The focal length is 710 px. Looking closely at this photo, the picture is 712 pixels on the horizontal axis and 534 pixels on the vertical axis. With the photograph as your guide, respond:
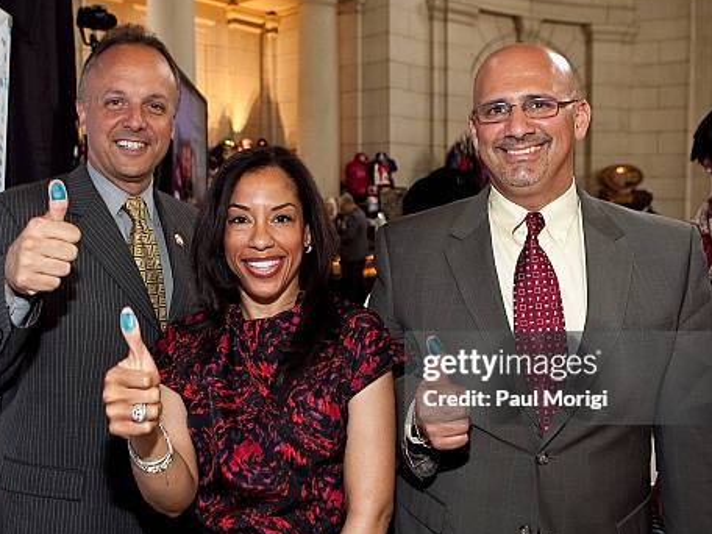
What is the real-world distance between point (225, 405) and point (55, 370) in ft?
1.60

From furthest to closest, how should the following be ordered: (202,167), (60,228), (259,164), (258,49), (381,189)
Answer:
(258,49) → (381,189) → (202,167) → (259,164) → (60,228)

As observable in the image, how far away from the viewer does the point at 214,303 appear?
1698mm

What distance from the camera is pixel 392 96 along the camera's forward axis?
11.0 m

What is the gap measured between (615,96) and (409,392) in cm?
1293

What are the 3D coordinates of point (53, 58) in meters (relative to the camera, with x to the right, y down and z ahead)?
(-1.13, -0.78, 2.60)

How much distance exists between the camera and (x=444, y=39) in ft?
38.1

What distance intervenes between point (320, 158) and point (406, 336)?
922 cm

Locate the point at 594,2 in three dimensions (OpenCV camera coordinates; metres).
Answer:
(4.29, -4.79, 13.08)

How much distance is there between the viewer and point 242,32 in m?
12.3

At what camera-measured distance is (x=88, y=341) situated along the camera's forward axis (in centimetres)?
174

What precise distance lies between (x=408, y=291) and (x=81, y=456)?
907mm

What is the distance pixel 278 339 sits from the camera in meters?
1.63

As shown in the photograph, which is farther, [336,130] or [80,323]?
[336,130]

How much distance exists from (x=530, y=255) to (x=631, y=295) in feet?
0.80

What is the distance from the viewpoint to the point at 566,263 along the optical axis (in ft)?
5.70

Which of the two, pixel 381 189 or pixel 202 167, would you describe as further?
pixel 381 189

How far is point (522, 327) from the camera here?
166 centimetres

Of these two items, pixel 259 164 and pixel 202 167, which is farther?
pixel 202 167

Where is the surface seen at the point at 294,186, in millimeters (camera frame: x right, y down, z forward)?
(-145, -189, 1655)

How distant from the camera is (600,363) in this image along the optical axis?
5.36 feet

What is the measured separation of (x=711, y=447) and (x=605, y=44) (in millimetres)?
12833

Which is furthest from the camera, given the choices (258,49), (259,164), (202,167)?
(258,49)
